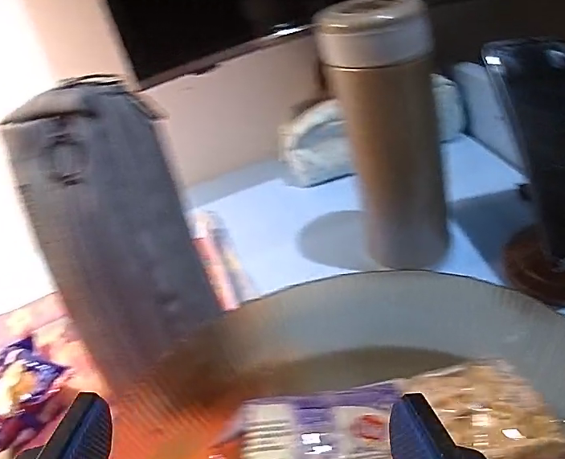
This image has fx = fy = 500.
is the propped black phone at <561, 153> closer than 20 centimetres to the camera
A. Yes
B. No
Answer: B
Check: the bronze thermos at <388, 129> nearer than 57 centimetres to camera?
A. Yes
B. No
Answer: A
If I'm looking through this camera, how far away is the tall grey can at <112, 234>?
A. 107.8 centimetres
B. 23.9 centimetres
C. 50.7 centimetres
D. 11.2 centimetres
Answer: B
